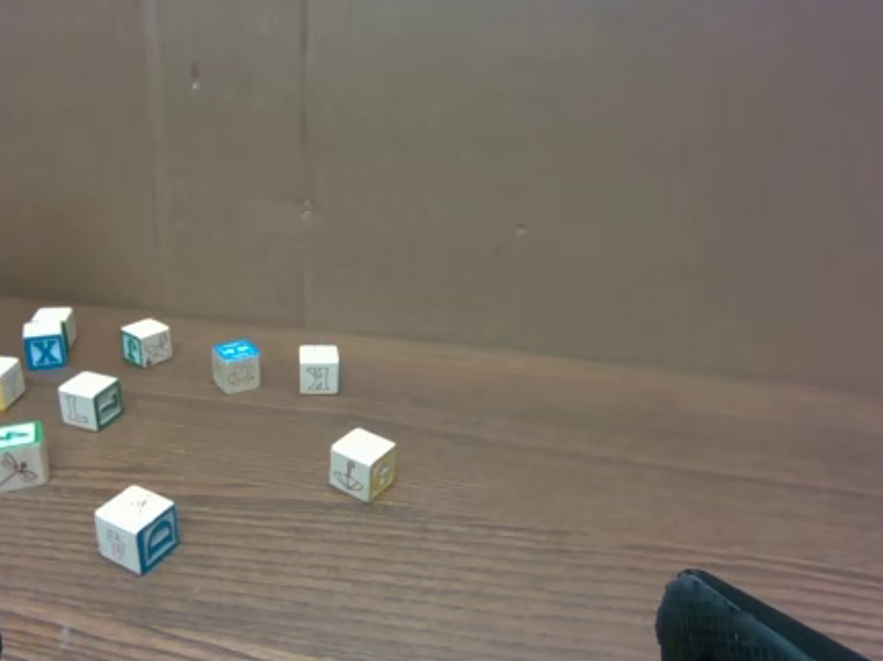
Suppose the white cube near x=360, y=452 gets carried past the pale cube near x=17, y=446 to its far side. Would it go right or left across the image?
left
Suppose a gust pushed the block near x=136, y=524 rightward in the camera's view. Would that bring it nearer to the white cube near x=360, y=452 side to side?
yes
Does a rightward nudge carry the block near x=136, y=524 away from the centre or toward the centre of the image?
toward the centre
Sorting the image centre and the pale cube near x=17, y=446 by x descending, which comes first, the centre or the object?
the centre
